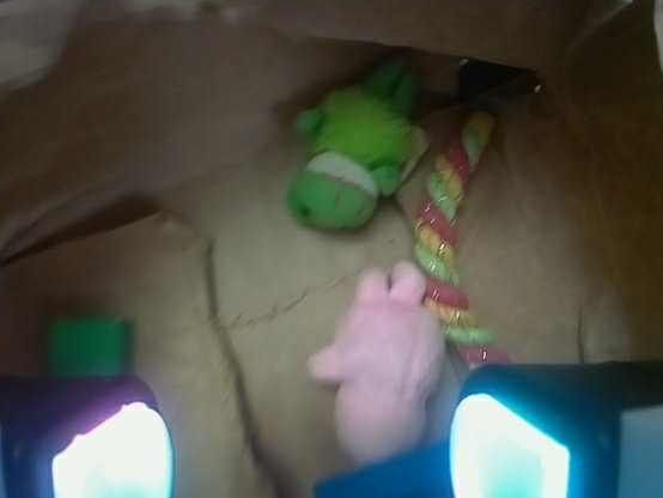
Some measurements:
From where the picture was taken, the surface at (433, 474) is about 13.5 centimetres away.
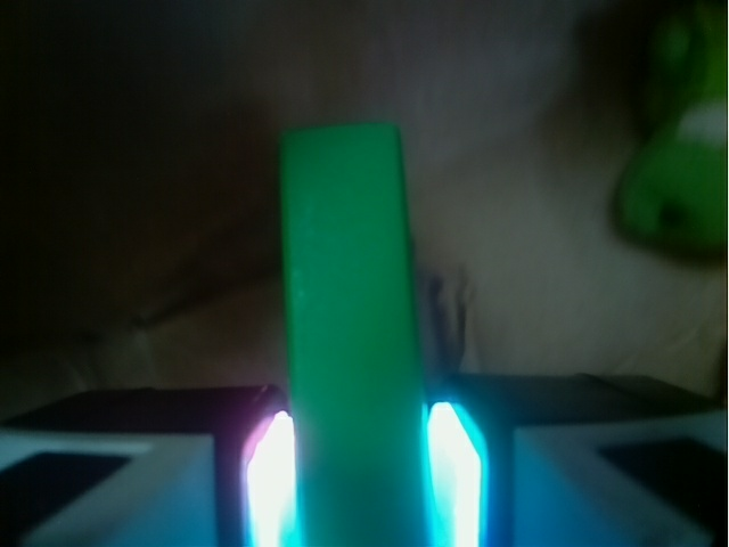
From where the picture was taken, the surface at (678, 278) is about 8.9 centimetres away.
